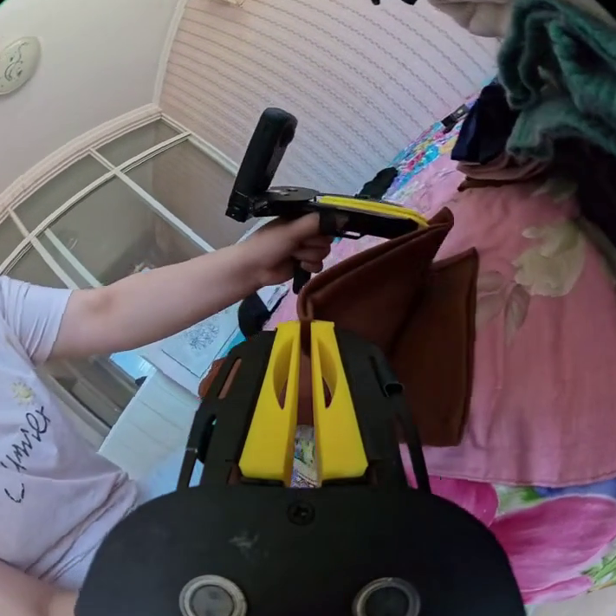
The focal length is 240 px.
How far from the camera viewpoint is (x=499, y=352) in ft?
0.658

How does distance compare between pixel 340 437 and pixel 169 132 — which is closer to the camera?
pixel 340 437

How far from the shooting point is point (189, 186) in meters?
2.229

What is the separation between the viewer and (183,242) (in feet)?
6.986

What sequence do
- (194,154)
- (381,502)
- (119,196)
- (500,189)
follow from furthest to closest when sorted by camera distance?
(194,154), (119,196), (500,189), (381,502)

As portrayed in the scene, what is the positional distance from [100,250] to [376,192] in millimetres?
2297

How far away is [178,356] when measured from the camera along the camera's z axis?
67.09 inches

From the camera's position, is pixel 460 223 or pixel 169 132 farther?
pixel 169 132

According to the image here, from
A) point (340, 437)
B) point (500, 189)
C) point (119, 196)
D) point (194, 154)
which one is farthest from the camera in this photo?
point (194, 154)

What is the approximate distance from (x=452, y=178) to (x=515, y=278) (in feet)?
1.597

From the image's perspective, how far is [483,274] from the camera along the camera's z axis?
11.04 inches

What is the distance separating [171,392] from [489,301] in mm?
2105

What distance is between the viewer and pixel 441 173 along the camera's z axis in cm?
64.1

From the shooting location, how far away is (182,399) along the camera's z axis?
174.2cm

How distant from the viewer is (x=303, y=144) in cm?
209.2

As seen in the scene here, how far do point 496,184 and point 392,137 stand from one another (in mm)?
1872

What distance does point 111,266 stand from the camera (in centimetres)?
173.8

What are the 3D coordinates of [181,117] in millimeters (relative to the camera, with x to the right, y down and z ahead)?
(-1488, -2299, 2142)

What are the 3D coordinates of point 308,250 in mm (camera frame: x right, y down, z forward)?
(0, -64, 269)

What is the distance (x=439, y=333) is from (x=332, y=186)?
242.5 cm

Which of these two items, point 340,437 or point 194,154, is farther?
point 194,154

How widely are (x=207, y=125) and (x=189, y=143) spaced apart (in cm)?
31.3

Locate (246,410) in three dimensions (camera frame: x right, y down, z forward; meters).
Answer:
(-0.020, 0.033, 0.072)
